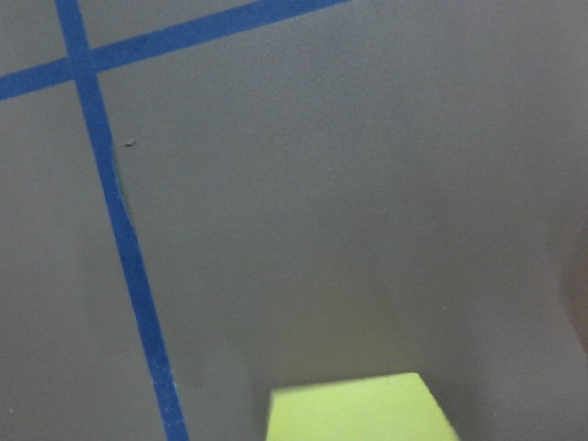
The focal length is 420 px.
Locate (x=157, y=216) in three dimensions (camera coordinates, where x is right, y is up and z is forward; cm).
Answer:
(-5.9, 0.1, 18.3)

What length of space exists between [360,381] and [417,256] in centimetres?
5.8

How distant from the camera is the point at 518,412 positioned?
0.580ft

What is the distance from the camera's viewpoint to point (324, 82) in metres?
0.17

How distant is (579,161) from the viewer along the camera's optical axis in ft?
0.56

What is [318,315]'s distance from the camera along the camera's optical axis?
0.18 metres

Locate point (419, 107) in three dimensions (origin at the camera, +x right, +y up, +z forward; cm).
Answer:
(5.1, 4.6, 17.2)

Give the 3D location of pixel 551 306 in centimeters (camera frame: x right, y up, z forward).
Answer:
(10.6, -3.6, 17.3)

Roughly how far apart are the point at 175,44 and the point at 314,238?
0.10m

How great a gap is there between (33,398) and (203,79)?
0.533 feet

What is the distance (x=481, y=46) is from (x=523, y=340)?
0.12 metres

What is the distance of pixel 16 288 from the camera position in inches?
7.47

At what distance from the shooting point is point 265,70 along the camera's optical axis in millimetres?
176

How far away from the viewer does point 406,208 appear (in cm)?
17.5

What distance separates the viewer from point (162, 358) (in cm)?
18.7

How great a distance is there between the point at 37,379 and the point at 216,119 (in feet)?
0.47

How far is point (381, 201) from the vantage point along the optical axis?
0.576 ft

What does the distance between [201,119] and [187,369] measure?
109mm
